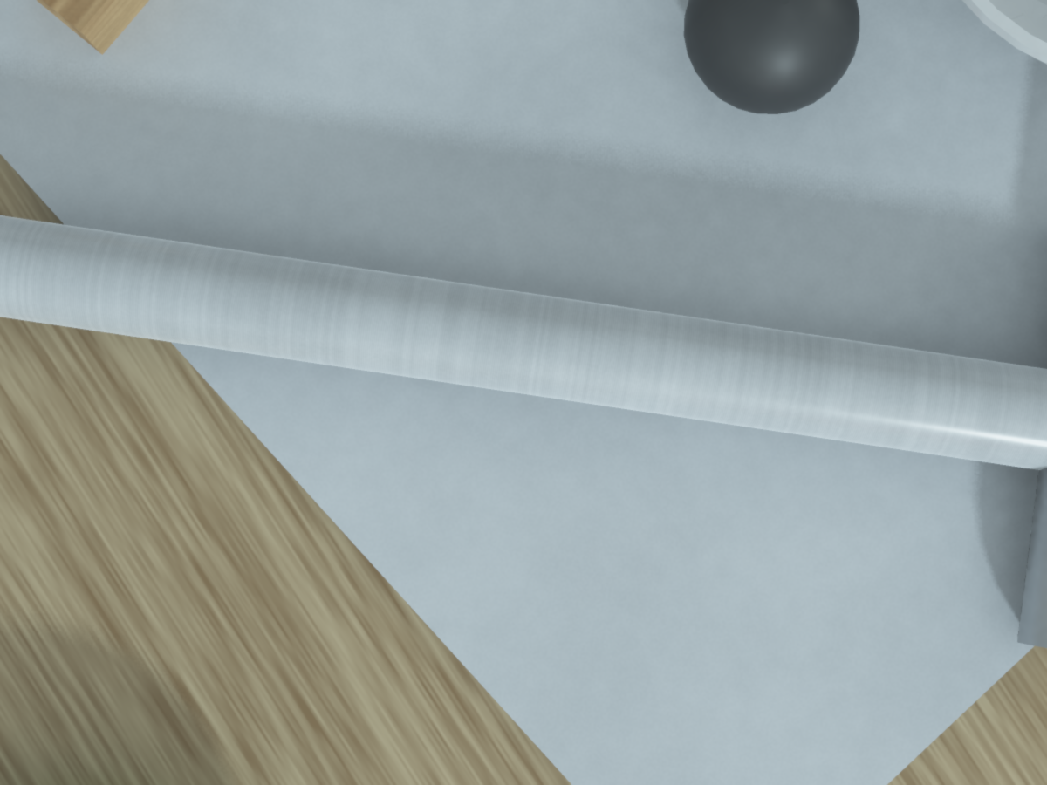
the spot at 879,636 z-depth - 43.1 centimeters
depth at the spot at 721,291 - 43.8 centimeters
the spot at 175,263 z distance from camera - 41.4 centimeters
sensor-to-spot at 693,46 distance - 41.5 centimeters
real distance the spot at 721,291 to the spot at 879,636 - 9.6 centimeters
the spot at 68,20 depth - 42.1 centimeters
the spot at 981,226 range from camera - 43.9 centimeters
